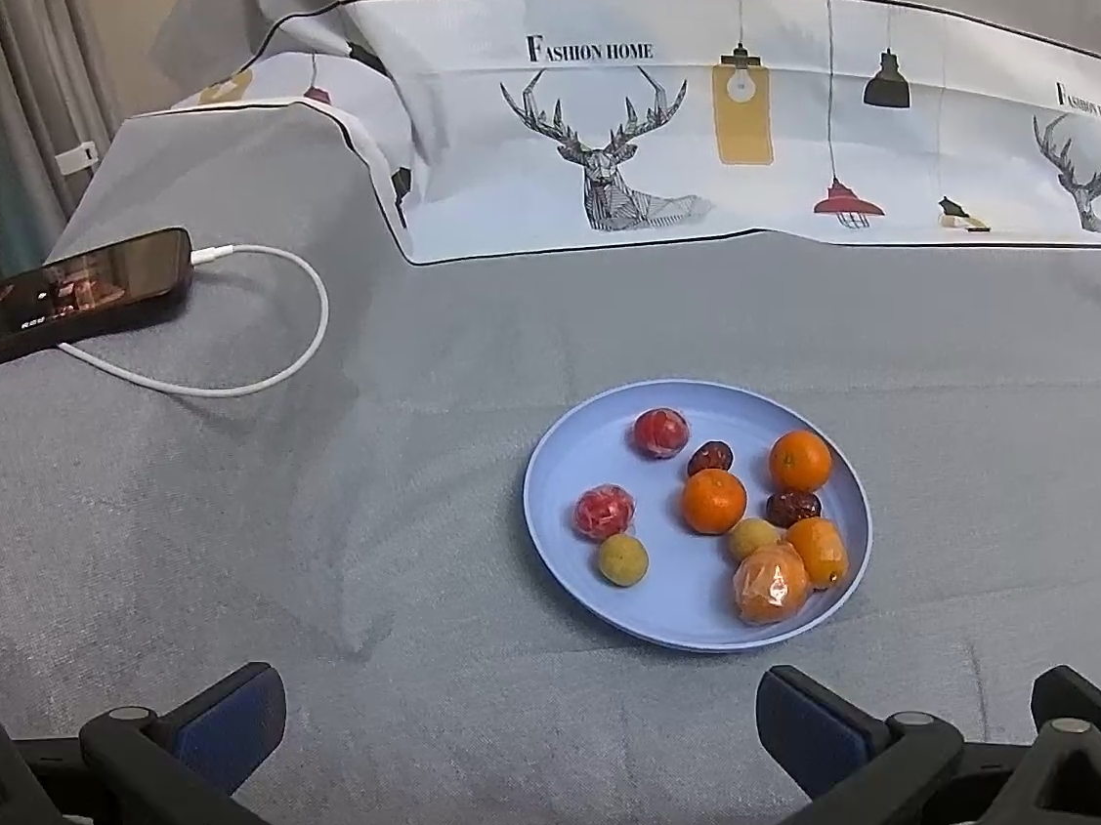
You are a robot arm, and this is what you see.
Q: Is the width of the light blue plate at <577, 470> under 300 mm?
[1] Yes [2] No
A: 1
Q: Seen from the wrist camera, is moving the phone at <55, 304> toward the light blue plate at <577, 470> a move to the right or to the left?
[1] left [2] right
A: 2
Q: Which direction on screen, down or up, brings the phone at <55, 304> to the light blue plate at <577, 470>?
[1] up [2] down
A: 2
